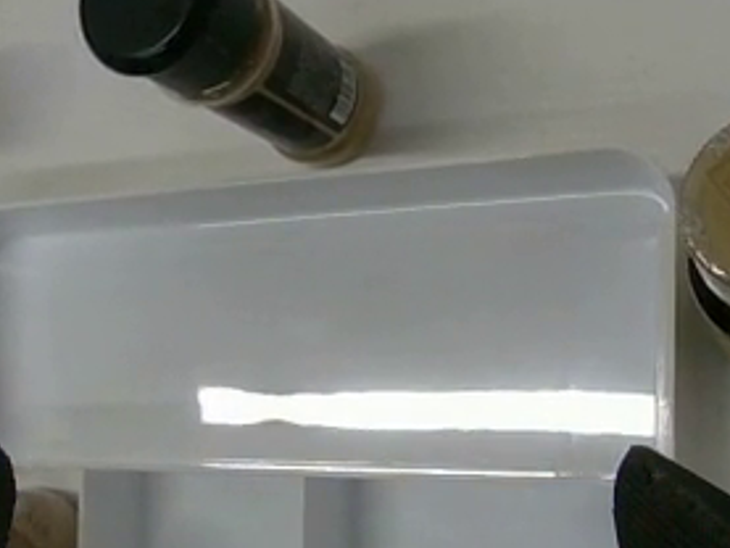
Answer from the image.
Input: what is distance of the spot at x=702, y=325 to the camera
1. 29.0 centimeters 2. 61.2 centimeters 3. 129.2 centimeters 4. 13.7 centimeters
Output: 1.
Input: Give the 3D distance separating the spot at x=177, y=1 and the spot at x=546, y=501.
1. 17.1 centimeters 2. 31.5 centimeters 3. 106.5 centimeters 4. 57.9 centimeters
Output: 1.
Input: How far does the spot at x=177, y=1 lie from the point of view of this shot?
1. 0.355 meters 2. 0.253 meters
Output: 2.
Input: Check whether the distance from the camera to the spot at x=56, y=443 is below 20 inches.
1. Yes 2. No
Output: 1.
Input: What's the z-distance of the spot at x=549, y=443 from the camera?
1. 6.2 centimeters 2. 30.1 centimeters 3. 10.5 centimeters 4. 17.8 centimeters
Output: 2.
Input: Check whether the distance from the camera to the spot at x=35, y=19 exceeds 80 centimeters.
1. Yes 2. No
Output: 2.
